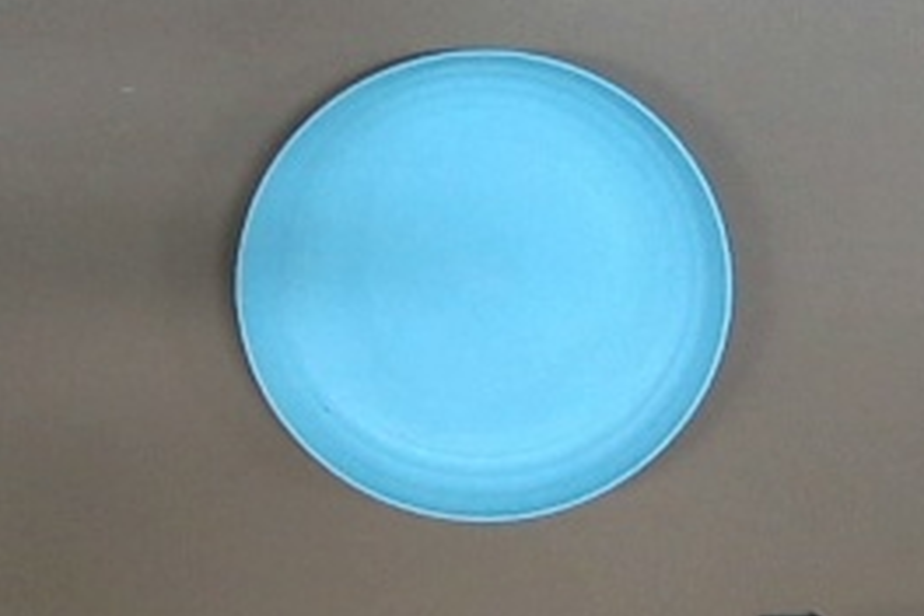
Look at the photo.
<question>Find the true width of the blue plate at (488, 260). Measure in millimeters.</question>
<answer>about 202 mm</answer>
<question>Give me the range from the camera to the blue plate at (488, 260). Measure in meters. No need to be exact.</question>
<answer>about 0.57 m</answer>
